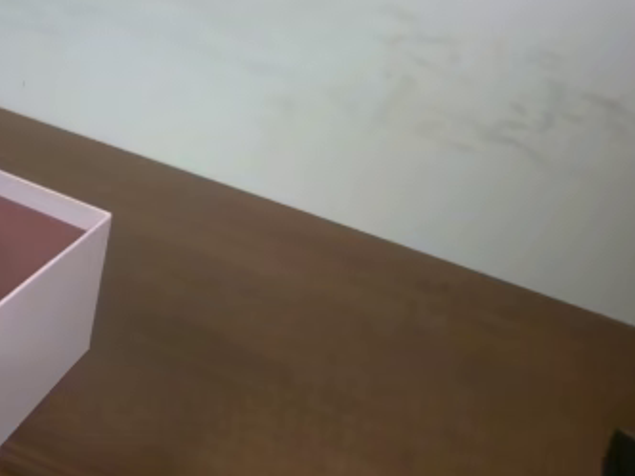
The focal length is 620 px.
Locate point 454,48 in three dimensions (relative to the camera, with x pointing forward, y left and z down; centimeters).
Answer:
(56.4, -11.9, -16.7)

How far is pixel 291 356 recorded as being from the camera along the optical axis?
42.6cm

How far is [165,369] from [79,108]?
0.36 metres

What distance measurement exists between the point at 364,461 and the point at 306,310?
148mm

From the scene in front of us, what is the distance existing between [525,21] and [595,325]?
0.970 ft

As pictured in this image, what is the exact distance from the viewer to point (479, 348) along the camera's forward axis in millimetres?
517

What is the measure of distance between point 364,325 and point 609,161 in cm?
28.5

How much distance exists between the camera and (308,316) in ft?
1.57

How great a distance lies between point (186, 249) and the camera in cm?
50.9

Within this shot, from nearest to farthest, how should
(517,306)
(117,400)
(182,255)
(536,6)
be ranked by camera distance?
(117,400) → (182,255) → (536,6) → (517,306)

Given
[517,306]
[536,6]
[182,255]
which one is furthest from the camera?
[517,306]

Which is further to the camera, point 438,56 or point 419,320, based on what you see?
point 438,56

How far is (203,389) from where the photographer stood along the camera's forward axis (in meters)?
0.37

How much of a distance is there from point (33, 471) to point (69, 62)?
1.458 ft

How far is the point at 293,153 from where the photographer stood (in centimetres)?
62.0

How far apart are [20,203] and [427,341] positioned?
1.054 ft

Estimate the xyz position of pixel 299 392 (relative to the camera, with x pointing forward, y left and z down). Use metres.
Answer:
(0.394, 0.012, 0.099)

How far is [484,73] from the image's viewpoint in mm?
571

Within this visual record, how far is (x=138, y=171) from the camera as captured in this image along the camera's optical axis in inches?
24.27

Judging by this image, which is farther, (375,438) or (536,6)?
(536,6)

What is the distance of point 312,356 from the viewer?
0.43 meters

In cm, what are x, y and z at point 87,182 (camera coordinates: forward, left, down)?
(55.9, 21.4, -5.1)

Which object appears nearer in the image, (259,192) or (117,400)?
(117,400)
